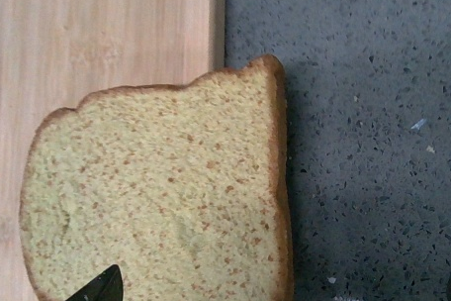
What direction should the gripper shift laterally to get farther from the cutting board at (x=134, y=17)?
Right
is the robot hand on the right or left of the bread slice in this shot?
Right
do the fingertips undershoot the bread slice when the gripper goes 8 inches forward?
No
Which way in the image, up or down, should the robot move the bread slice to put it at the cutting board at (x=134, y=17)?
Up
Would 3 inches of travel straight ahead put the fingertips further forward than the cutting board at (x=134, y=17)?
No
